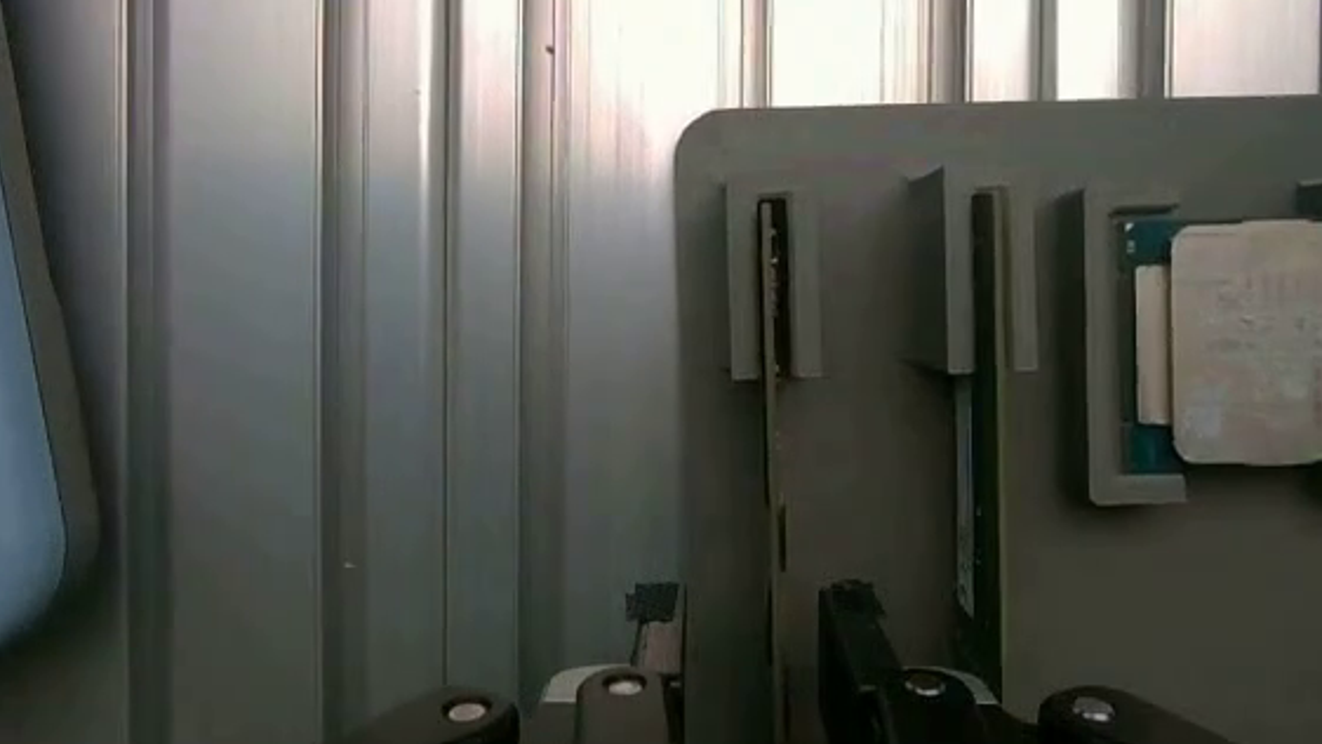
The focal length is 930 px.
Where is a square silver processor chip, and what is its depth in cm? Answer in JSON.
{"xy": [1278, 302], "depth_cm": 16.3}
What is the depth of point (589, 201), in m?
0.182
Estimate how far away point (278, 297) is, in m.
0.181
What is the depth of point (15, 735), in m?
0.183
